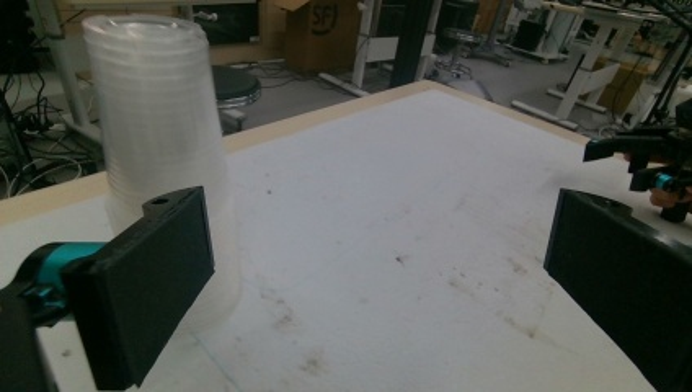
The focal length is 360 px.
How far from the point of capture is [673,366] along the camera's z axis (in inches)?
2.50

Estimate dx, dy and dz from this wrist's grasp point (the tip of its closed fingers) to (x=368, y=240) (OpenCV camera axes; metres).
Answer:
(0.011, 0.035, 0.224)

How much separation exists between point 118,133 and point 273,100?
218.0 cm

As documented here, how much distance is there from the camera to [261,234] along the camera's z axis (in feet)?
1.068

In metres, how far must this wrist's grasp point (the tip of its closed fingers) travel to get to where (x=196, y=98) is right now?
0.113

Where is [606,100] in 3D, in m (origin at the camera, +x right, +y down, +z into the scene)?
(2.246, -0.825, 3.034)

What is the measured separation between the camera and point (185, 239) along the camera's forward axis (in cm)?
8.1

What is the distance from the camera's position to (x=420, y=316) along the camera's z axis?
0.276 meters

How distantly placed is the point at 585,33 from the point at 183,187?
19.045ft

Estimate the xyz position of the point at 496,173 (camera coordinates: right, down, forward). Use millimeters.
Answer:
(208, -31, 489)

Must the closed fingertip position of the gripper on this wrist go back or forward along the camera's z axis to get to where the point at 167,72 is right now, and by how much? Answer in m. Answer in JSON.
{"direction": "forward", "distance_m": 0.041}

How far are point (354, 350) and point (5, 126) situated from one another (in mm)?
1622

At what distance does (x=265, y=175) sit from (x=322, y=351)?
0.223m

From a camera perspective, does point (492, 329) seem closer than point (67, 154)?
Yes

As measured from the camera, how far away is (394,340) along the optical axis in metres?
0.254

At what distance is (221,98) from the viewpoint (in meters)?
1.138

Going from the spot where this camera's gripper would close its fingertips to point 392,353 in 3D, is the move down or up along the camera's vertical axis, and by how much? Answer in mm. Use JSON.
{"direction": "down", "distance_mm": 102}

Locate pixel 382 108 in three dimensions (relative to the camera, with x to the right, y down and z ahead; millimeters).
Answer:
(65, -155, 630)

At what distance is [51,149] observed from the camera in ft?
4.815

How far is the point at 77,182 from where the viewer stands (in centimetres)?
38.1

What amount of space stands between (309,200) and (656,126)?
1.464ft

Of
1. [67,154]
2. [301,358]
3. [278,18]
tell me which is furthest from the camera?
[278,18]

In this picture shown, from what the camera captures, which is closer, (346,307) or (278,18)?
(346,307)

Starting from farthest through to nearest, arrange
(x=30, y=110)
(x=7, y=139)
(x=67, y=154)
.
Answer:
(x=30, y=110) > (x=67, y=154) > (x=7, y=139)

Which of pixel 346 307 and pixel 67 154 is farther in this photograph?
pixel 67 154

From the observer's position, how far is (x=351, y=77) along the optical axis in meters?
2.684

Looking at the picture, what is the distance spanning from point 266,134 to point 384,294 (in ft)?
1.091
